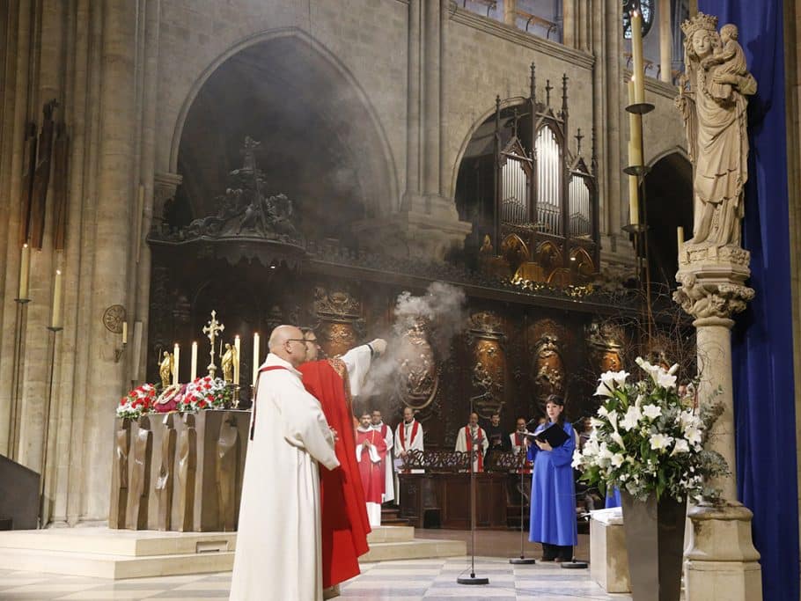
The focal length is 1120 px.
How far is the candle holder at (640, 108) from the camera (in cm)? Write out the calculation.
Edges: (625, 109), (655, 106)
True span ≈ 17.4 cm
Span in pixels = √((655 - 625)² + (109 - 106)²) = 30 px
Depth = focal length × true span / span in pixels = 1120 × 17.4 / 30 = 649.6 cm
